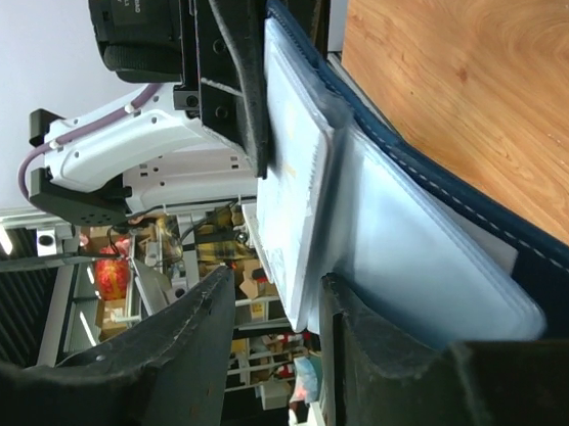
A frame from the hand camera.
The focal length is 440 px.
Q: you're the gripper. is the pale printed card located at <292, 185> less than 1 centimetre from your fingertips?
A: Nope
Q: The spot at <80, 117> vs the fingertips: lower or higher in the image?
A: Higher
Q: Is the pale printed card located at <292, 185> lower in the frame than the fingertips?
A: Nope
